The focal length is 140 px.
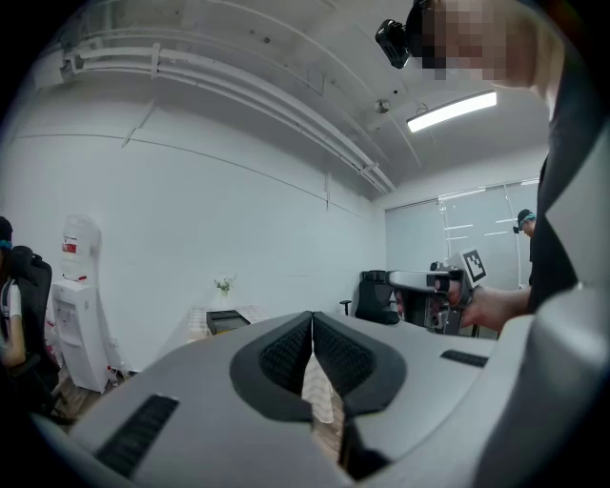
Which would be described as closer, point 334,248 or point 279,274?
point 279,274

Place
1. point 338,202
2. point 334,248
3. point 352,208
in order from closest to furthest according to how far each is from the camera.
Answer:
point 334,248, point 338,202, point 352,208

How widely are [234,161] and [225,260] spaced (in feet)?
3.27

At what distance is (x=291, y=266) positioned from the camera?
157.3 cm

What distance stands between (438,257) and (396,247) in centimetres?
75.0

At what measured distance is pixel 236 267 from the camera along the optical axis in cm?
122.6

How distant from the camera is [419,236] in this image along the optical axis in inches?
79.67

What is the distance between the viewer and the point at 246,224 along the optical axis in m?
1.31

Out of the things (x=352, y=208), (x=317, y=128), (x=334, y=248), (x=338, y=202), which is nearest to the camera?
(x=317, y=128)

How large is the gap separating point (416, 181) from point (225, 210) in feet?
9.96

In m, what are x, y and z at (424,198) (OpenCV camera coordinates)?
(2.019, -0.747, 1.988)

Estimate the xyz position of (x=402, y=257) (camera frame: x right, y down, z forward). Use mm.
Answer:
(1674, 267, 2215)

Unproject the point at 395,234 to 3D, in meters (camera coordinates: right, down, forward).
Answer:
(1.629, -0.138, 2.389)

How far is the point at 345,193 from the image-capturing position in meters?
2.35

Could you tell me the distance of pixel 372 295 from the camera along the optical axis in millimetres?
1931

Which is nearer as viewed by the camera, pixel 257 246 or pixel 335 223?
pixel 257 246

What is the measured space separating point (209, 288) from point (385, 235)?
2806 mm

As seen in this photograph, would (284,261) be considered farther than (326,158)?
No

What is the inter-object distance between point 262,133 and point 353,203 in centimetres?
179.7

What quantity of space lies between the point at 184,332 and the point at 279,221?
4.542ft

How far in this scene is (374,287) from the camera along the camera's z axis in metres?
1.98

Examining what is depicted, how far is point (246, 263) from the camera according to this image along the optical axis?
50.46 inches

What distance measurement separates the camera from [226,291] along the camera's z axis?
3.120 ft
